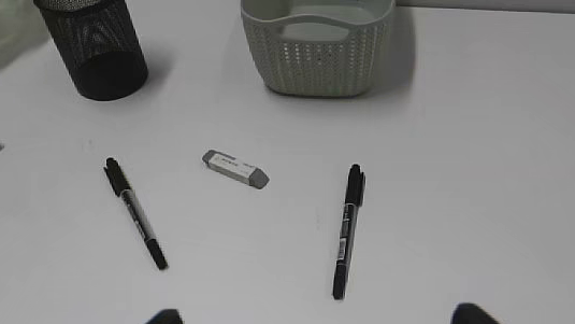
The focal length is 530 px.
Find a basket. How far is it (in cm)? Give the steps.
Position in the image: (316, 42)
Opposite edges: (249, 48), (385, 48)
Size in the image = 385 − 249 = 136 px
True size ≈ 13.0 cm
Distance from the camera = focal length × true size / size in the image = 530 × 13.0 / 136 = 50.7 cm
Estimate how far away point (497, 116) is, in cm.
52.3
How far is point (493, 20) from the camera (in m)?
0.625
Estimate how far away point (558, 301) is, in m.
0.395
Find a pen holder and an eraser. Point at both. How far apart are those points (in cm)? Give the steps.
Pen holder: at (91, 48), depth ≈ 51.3 cm
Eraser: at (236, 168), depth ≈ 47.5 cm
Offset in the image plane ≈ 18.8 cm
Depth offset = 51.3 − 47.5 = 3.8 cm
Distance = √(offset in the image plane² + depth offset²) = √(18.8² + 3.8²) = 19.2 cm
